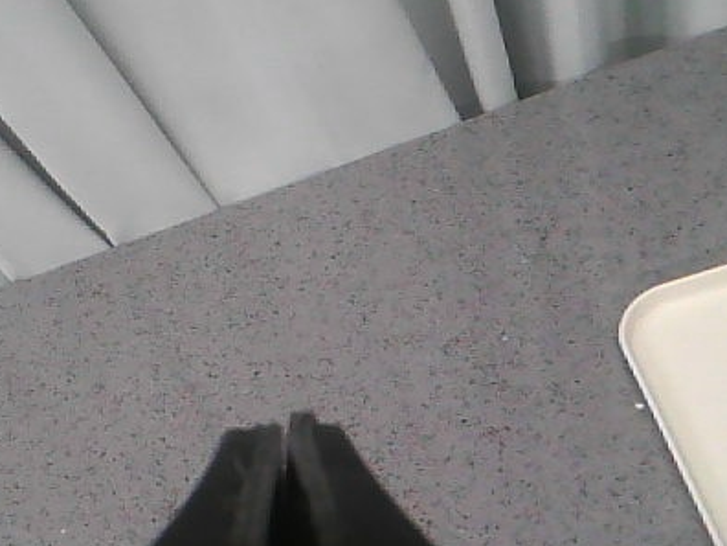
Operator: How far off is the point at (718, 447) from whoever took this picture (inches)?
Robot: Approximately 18.3 inches.
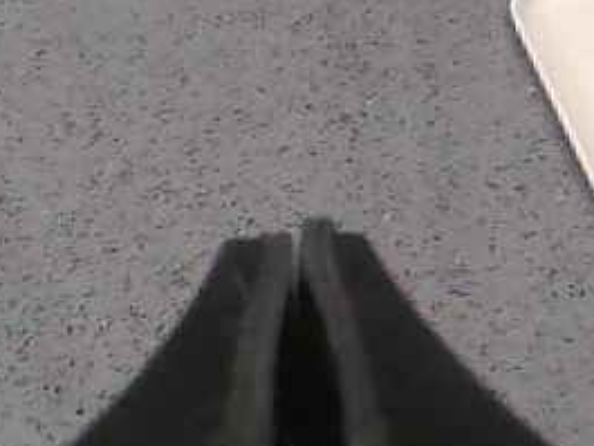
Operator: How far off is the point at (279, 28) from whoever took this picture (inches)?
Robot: Approximately 19.5 inches.
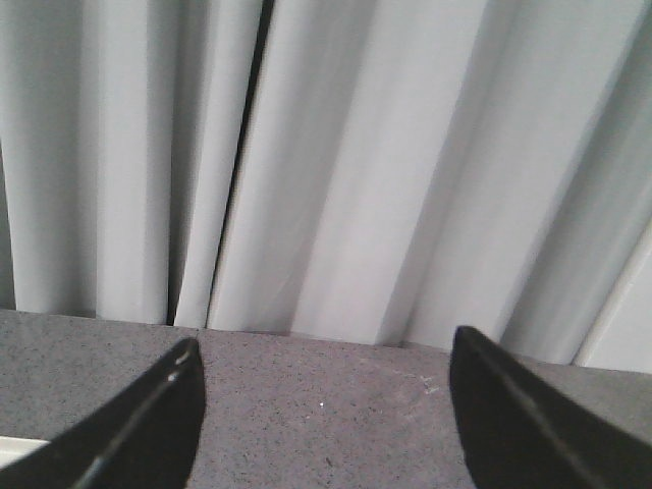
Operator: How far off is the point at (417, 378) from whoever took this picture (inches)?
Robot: Approximately 26.1 inches.
